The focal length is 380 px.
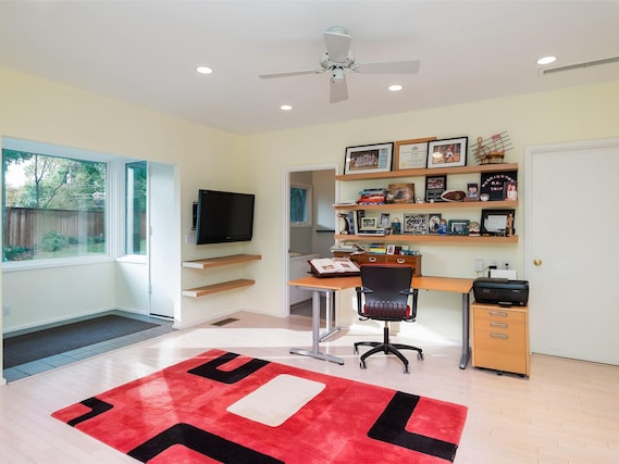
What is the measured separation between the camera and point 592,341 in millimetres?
3624

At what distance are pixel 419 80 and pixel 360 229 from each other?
1814 mm

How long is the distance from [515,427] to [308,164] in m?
3.67

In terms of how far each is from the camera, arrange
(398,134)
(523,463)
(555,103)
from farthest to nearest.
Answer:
(398,134)
(555,103)
(523,463)

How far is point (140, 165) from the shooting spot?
5.46m

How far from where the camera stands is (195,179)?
494 centimetres

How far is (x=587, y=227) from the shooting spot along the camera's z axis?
11.8ft

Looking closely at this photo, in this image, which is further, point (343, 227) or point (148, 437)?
point (343, 227)

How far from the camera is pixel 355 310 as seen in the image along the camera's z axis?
4.78 metres

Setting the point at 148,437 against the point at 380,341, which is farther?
the point at 380,341

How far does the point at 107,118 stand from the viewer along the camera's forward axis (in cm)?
388

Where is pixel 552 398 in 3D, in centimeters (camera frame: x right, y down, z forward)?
(186, 128, 290)

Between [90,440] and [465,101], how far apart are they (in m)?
4.34

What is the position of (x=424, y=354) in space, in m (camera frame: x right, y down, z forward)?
(1.17, 1.25, 3.83)

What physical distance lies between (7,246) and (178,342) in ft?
8.26

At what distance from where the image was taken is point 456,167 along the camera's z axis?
12.8 feet

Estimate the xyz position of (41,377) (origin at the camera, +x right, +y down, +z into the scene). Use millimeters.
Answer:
(-2307, 1256, 3244)

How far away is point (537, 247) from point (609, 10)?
2.20 m

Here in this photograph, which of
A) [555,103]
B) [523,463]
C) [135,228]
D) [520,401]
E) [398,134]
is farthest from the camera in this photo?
[135,228]

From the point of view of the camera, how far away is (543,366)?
353cm

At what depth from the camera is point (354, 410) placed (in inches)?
107

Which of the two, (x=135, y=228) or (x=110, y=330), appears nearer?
(x=110, y=330)

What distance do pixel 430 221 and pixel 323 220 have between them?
2.90 meters
